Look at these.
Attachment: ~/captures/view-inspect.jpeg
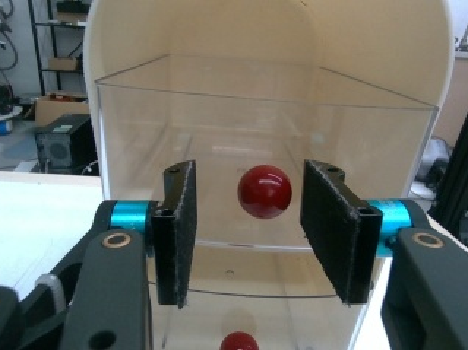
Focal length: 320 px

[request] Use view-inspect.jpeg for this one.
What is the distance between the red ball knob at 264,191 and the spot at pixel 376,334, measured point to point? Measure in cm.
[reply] 17 cm
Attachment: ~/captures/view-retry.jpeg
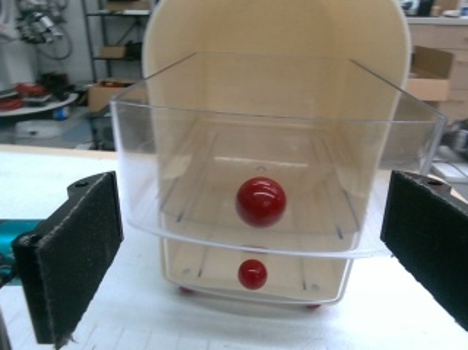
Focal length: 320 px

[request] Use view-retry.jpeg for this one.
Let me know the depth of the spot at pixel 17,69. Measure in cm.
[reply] 284 cm
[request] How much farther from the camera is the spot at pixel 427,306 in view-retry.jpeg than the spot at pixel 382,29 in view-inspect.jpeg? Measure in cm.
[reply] 7 cm
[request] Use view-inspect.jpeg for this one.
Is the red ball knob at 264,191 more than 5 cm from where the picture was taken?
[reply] yes
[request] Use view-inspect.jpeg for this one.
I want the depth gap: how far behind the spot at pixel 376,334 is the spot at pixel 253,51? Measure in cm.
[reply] 4 cm
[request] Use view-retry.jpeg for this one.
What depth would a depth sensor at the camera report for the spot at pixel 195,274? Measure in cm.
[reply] 23 cm
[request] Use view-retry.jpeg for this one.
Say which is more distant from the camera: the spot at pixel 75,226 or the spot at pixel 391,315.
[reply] the spot at pixel 391,315
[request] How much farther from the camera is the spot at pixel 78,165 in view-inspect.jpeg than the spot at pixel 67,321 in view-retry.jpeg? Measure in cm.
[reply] 159 cm
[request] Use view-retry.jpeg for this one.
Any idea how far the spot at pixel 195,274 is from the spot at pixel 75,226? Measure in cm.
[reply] 17 cm
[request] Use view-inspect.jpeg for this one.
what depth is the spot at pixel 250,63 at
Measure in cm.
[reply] 25 cm
